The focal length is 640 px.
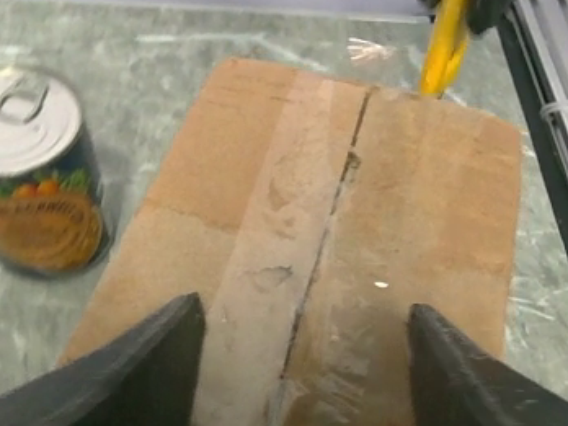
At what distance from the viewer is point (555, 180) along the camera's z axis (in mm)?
480

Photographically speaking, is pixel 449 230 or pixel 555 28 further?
pixel 555 28

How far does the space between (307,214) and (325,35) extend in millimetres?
405

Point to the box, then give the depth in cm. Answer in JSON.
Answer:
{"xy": [232, 237], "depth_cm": 16.7}

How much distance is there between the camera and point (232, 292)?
0.514 feet

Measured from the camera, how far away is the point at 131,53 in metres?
0.513

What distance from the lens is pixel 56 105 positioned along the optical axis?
338 millimetres

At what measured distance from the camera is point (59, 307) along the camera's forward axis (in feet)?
1.270

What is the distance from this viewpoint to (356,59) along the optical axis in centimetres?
53.0

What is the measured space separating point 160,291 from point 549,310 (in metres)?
0.329

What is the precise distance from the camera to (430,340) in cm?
11.7

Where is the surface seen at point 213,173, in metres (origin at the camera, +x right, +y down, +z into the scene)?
(-0.019, -0.011, 0.181)

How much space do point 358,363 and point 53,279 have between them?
11.47 inches

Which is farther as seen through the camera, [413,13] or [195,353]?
[413,13]

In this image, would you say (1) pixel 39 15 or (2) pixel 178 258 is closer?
(2) pixel 178 258

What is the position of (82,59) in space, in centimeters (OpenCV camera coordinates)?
(-15.4, -11.7, 50.5)

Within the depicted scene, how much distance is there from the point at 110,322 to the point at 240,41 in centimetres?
41.4

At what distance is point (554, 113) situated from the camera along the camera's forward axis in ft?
1.701
